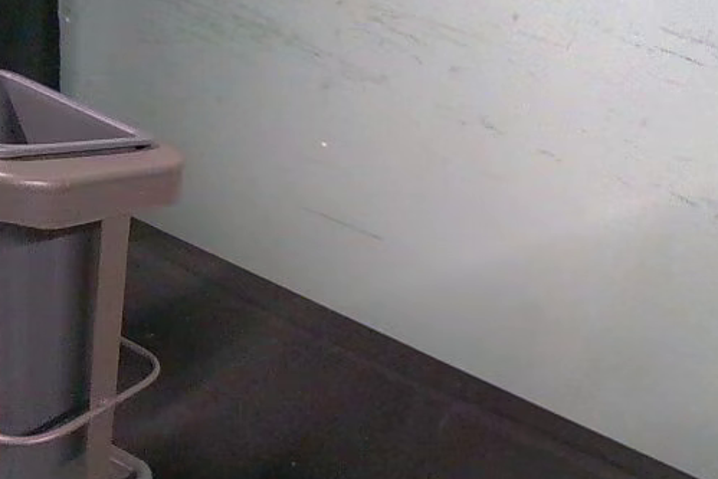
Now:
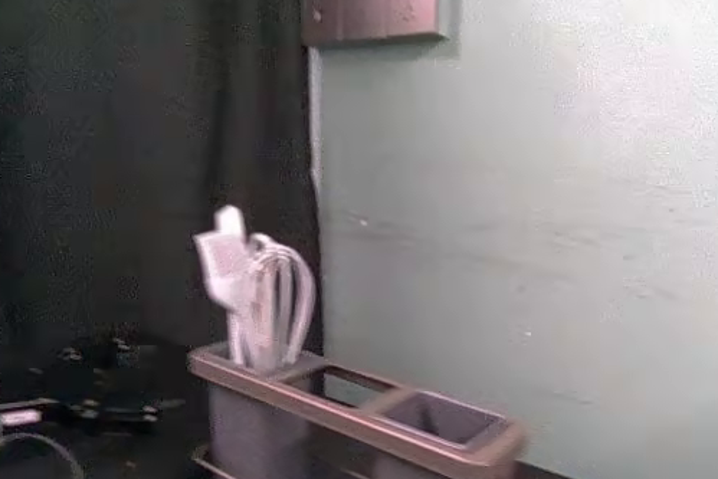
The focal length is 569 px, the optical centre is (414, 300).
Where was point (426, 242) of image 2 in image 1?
out of view
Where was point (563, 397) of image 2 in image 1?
[351, 228]
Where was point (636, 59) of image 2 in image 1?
out of view
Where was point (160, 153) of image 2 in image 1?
out of view
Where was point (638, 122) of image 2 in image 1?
out of view
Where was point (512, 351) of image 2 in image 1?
[302, 164]
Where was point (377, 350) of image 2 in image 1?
hidden
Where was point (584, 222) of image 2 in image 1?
[414, 11]
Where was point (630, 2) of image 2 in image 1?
out of view
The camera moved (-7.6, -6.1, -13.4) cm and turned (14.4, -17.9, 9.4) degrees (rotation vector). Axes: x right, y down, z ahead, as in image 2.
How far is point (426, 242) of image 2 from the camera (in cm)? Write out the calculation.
Same point in image 1: out of view, so can't triangulate
Depth: about 94.6 cm
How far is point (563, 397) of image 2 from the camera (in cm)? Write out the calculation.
Same point in image 1: (351, 228)
Lens distortion: small
Corrected for the turn = (351, 228) rotated by (-14.4, 17.9, -9.4) degrees = (532, 369)
Disparity in x = 532 - 563 = -31 px
Pixels from centre = 532 - 414 = 118 px
Depth = (focal length * move right - pixels from centre * move ahead) / disparity = (569 * (-7.6) - 118 * (-13.4)) / (-31) = (-4324.4 - (-1581.2)) / (-31) = -2743.2 / (-31) = 88.5 cm
